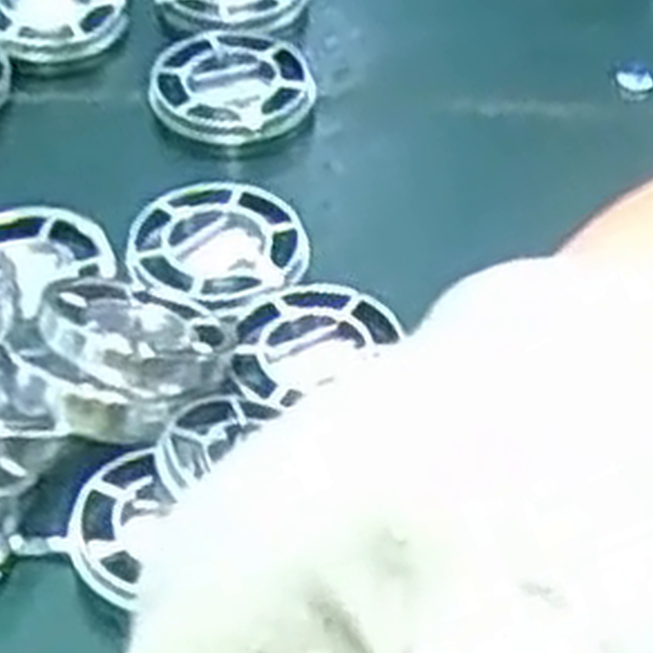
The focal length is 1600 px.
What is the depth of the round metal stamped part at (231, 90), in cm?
39.7
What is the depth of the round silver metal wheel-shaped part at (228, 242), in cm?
35.6
